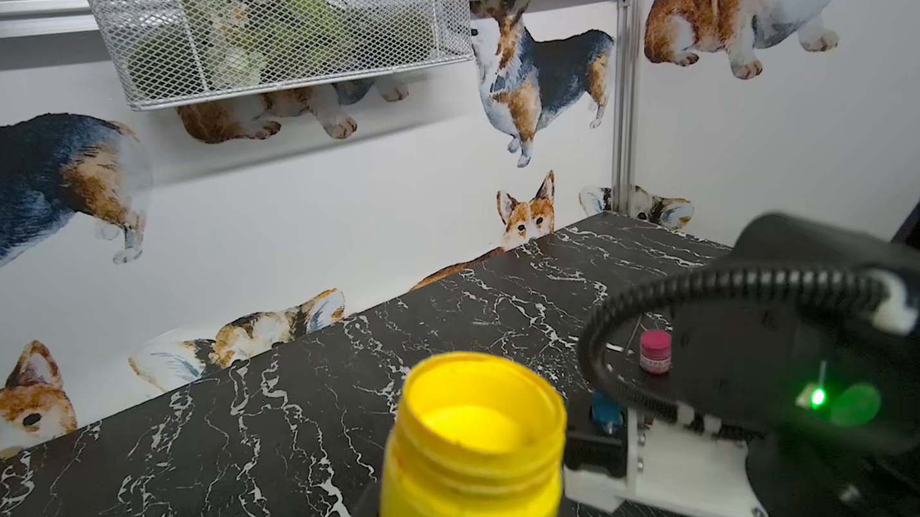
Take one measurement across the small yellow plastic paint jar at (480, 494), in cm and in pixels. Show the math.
Actual size ≈ 3.0 cm
Edge pixels: (382, 482), (559, 504)
Apparent size = sqrt((559 - 382)^2 + (504 - 482)^2) = 178 px
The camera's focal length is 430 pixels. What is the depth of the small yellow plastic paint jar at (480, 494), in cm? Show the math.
Distance = focal length * actual size / apparent size = 430 * 3.0 / 178 = 7.2 cm
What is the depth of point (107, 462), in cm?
46.0
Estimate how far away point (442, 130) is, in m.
0.717
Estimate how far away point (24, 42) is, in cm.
43.7
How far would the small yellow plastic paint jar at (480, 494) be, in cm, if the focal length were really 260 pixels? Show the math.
Distance = focal length * actual size / apparent size = 260 * 3.0 / 178 = 4.4 cm
